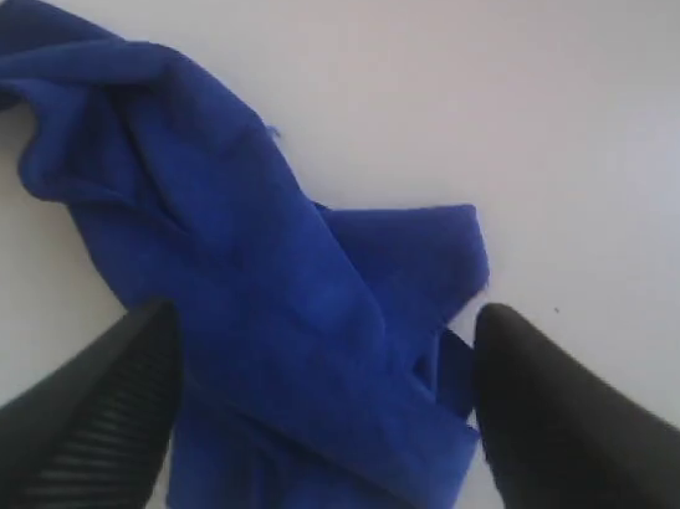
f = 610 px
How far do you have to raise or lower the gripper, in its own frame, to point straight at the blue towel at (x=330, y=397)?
down by 12.0 cm
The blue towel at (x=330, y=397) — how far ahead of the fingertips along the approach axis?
13.3 cm
